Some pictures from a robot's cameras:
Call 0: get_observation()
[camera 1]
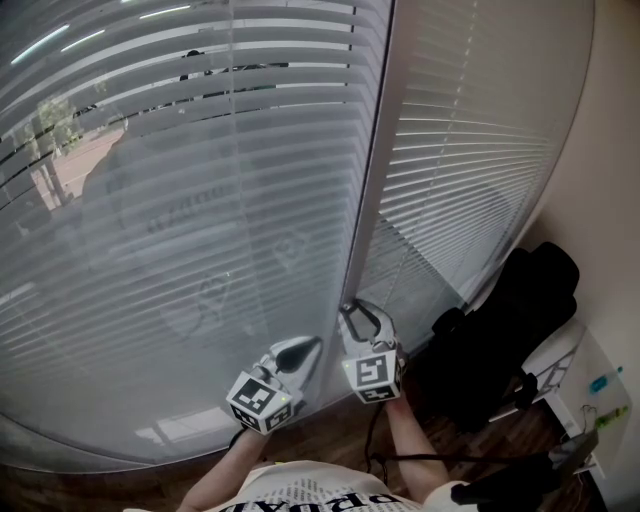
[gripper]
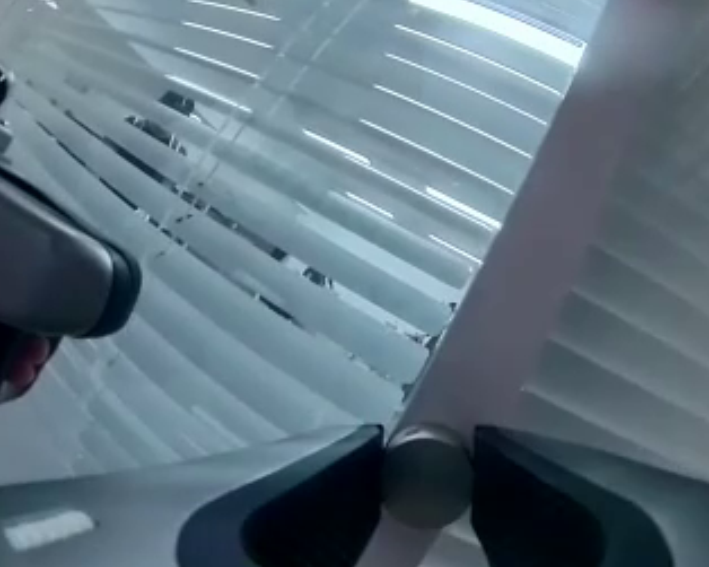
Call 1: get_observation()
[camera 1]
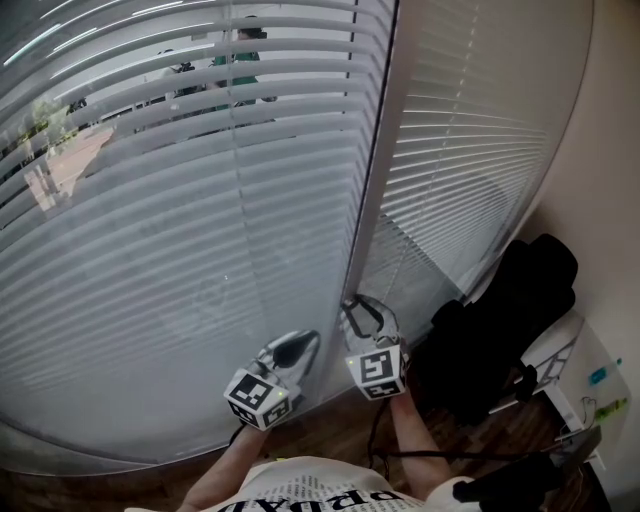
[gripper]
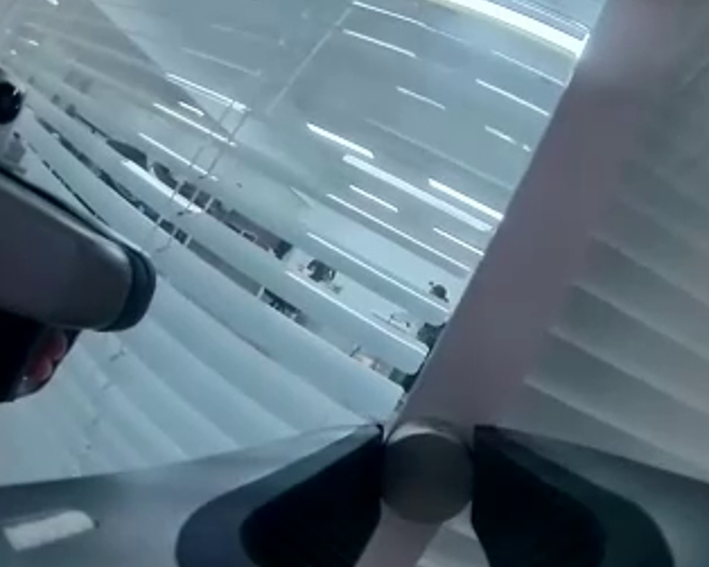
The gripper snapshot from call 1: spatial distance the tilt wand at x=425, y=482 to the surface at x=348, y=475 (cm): 2.9
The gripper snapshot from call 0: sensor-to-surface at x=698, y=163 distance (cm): 11.8
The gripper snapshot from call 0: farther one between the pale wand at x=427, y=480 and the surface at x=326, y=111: surface at x=326, y=111
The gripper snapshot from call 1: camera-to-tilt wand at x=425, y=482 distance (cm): 10.1
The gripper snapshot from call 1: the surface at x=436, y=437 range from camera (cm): 10.0
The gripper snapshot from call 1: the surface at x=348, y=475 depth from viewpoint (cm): 9.0
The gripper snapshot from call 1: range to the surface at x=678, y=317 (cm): 11.4
